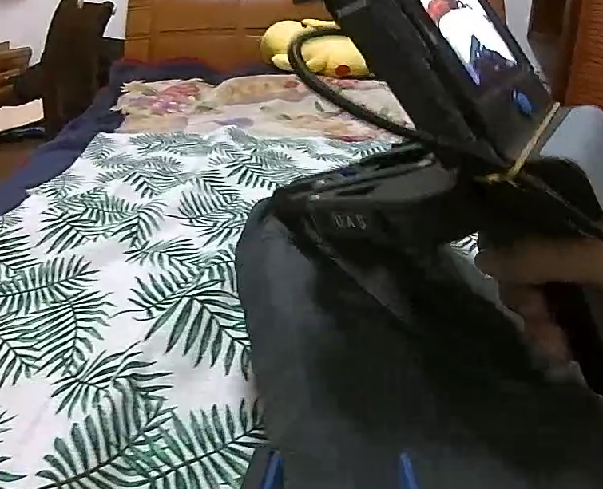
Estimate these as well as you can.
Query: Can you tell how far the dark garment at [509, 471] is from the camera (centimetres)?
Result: around 19 cm
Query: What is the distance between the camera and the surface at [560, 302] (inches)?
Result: around 7 in
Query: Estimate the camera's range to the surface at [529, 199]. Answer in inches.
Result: around 6 in
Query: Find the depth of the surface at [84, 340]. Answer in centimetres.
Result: around 35 cm
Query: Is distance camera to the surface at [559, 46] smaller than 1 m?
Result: no
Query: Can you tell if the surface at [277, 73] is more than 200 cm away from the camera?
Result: no
